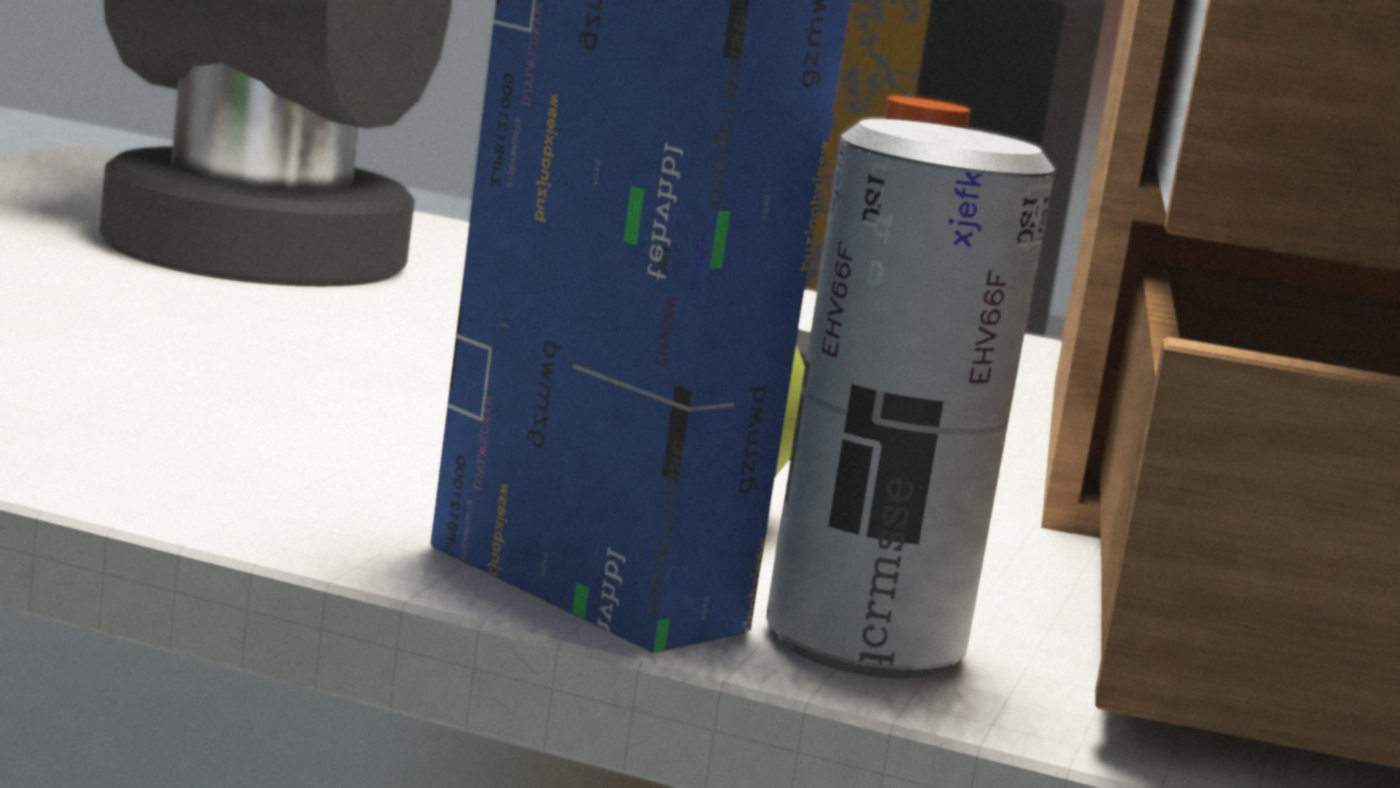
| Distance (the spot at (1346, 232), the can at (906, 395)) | 13.3cm |
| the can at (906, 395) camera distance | 55.0cm |
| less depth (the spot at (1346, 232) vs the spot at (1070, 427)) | the spot at (1346, 232) |
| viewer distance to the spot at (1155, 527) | 52.7cm |
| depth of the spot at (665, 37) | 54.6cm |
